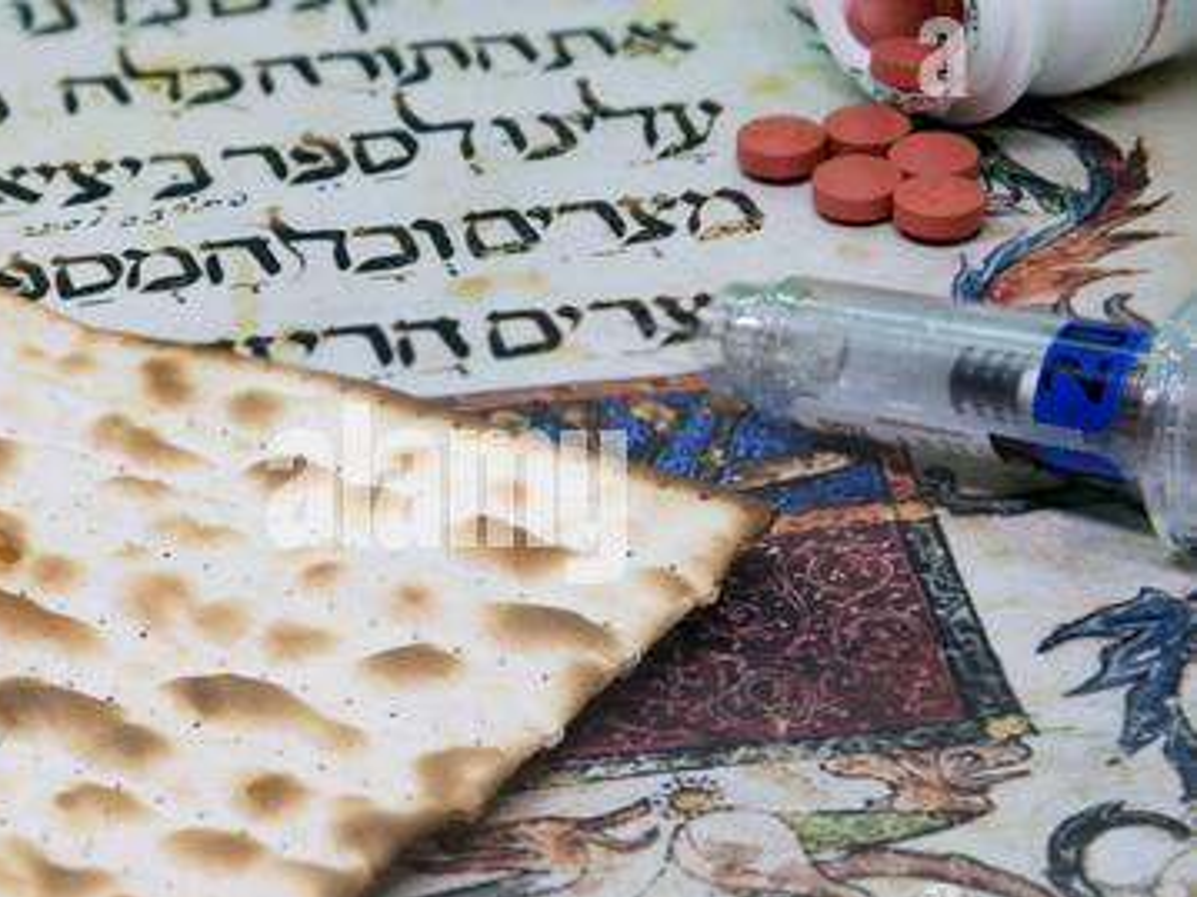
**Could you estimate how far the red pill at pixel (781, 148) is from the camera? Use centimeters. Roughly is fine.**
approx. 49 centimeters

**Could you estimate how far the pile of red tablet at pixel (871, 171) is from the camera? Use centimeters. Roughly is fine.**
approx. 49 centimeters

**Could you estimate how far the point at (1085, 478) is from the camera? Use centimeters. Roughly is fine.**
approx. 43 centimeters

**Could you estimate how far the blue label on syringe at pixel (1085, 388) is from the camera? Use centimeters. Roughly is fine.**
approx. 42 centimeters

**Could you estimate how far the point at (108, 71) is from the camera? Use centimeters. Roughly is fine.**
approx. 53 centimeters

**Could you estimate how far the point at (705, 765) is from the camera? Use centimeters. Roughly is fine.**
approx. 40 centimeters

